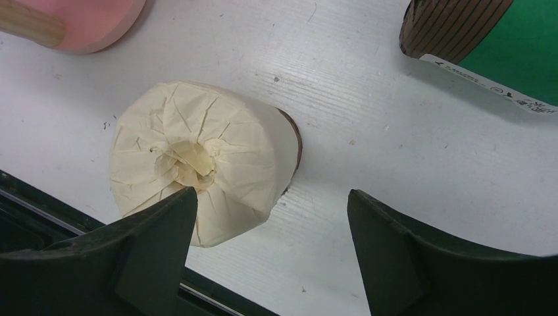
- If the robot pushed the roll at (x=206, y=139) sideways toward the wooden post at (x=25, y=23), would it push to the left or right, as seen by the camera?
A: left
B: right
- A
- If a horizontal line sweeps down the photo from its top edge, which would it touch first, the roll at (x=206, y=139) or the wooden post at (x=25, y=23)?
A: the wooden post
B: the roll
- A
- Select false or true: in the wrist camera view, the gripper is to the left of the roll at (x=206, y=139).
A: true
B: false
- B
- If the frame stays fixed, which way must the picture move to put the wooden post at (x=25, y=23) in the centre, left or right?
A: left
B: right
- B
